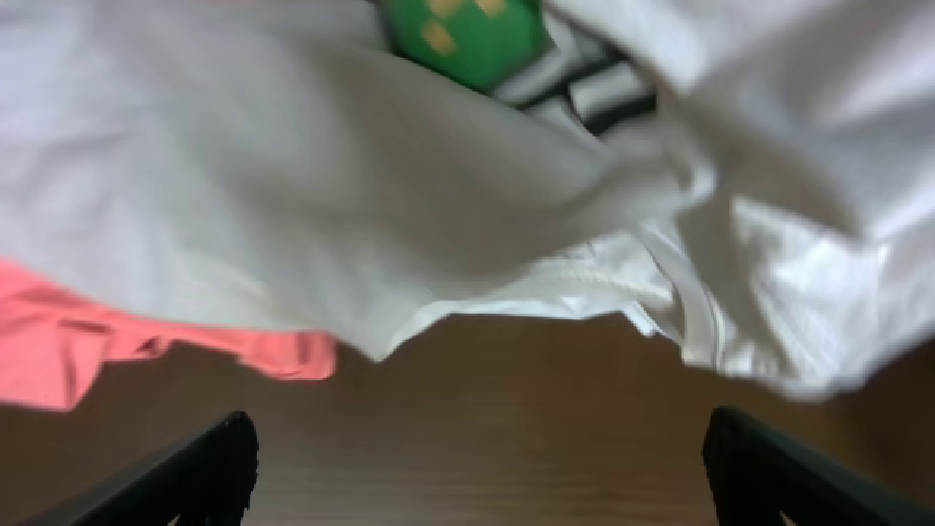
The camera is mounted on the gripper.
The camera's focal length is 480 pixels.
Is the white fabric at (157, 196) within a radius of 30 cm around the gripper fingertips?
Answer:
Yes
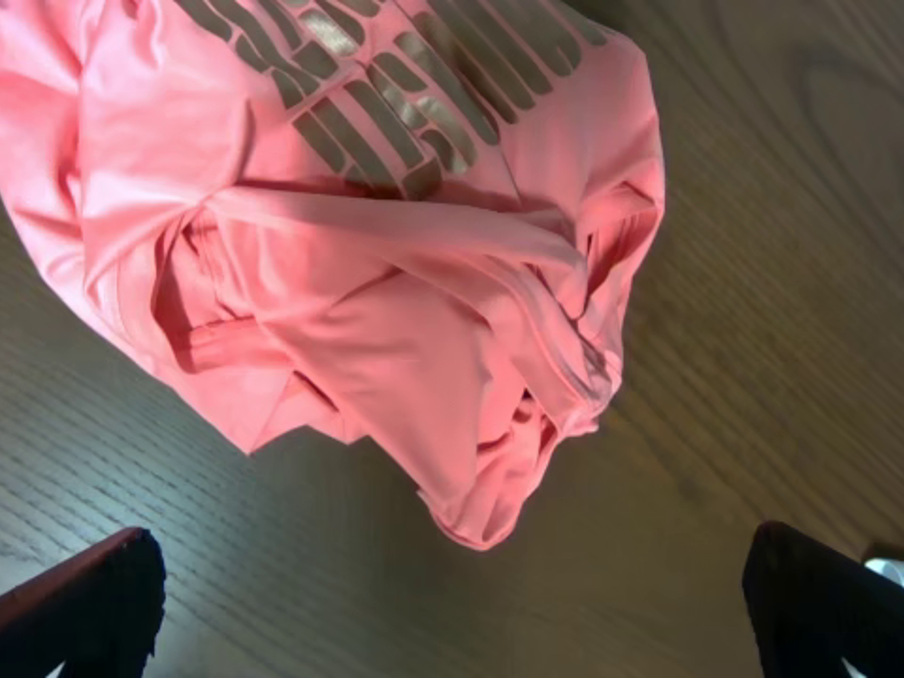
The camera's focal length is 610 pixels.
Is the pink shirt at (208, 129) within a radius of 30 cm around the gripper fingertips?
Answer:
Yes
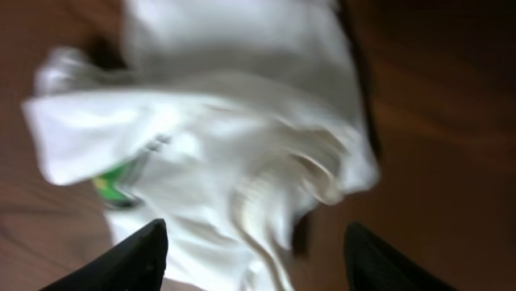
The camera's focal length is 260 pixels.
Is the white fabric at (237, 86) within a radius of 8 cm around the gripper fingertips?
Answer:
No
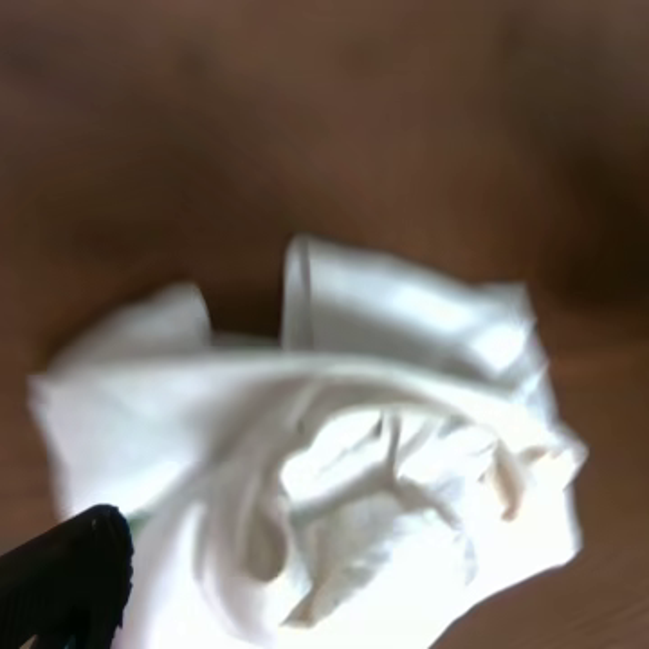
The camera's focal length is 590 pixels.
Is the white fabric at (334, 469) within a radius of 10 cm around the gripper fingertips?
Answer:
No
